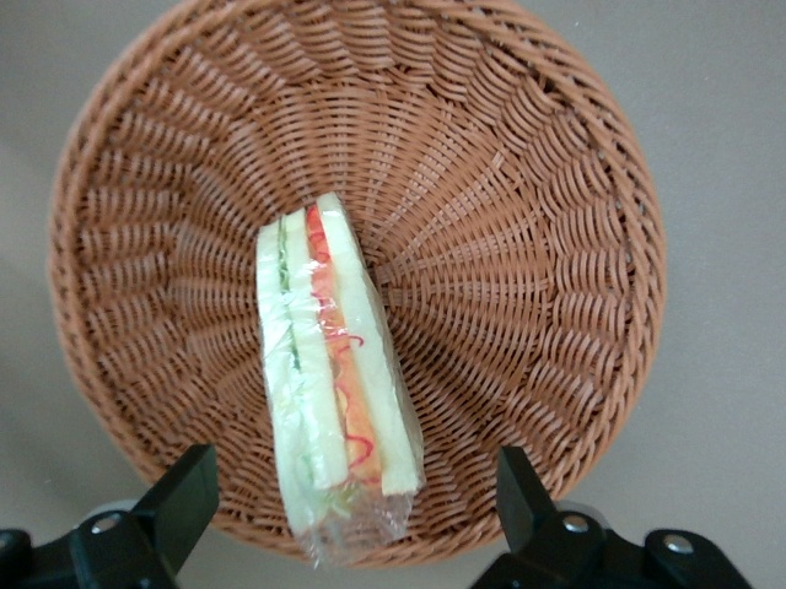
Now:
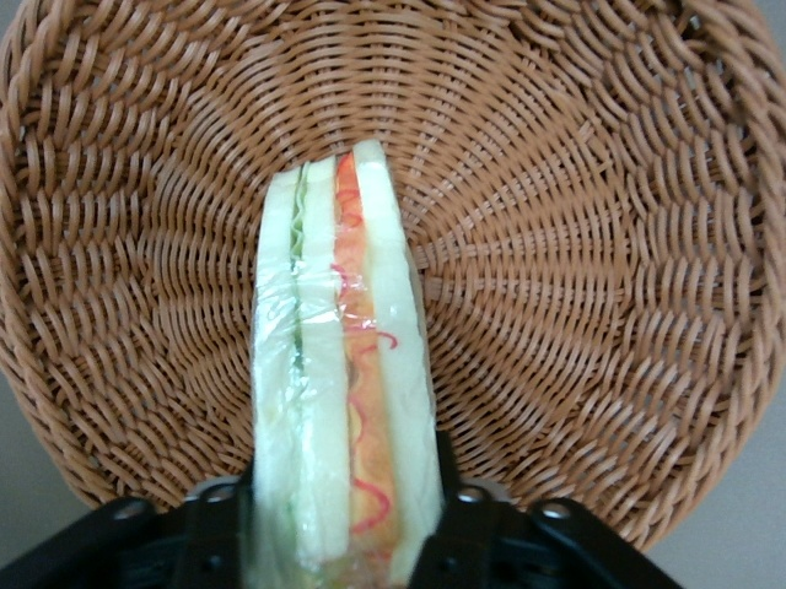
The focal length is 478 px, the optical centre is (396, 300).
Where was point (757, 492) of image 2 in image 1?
[683, 428]
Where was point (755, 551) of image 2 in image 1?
[689, 475]
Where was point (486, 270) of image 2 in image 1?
[436, 278]
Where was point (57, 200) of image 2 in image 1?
[106, 269]
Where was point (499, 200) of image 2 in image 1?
[437, 222]
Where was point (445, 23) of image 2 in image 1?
[377, 93]
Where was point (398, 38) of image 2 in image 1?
[342, 109]
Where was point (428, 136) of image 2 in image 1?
[375, 180]
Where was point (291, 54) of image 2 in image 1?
[264, 132]
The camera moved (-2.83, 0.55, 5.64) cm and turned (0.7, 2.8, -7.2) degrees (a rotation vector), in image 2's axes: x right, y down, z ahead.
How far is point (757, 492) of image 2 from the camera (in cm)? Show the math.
In image 1: (683, 428)
Lens distortion: small
With the camera's turn undone = (683, 428) rotated by (-0.7, -2.8, 7.2) degrees = (635, 464)
Disparity in x = 635 - 757 = -122 px
Pixels from centre = 635 - 396 = 239 px
Depth = (focal length * move right - pixels from centre * move ahead) / disparity = (478 * (-2.83) - 239 * 5.64) / (-122) = (-1352.74 - 1347.96) / (-122) = -2700.7 / (-122) = 22.1 cm
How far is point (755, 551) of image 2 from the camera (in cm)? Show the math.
In image 1: (689, 475)
Lens distortion: small
With the camera's turn undone = (689, 475) rotated by (-0.7, -2.8, 7.2) degrees = (635, 510)
Disparity in x = 635 - 755 = -120 px
Pixels from centre = 635 - 396 = 239 px
Depth = (focal length * move right - pixels from centre * move ahead) / disparity = (478 * (-2.83) - 239 * 5.64) / (-120) = (-1352.74 - 1347.96) / (-120) = -2700.7 / (-120) = 22.5 cm
